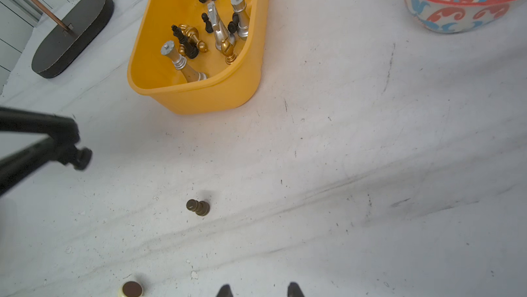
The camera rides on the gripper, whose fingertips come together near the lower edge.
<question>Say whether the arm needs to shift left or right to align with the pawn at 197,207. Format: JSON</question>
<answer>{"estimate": "left"}</answer>
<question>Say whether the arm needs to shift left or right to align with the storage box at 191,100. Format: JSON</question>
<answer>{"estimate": "left"}</answer>
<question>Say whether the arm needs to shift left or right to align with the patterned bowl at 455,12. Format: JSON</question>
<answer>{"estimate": "right"}</answer>
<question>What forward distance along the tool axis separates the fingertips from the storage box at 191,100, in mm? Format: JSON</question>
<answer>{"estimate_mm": 194}</answer>
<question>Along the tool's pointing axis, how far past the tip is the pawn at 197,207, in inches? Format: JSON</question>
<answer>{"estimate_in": 5.0}</answer>
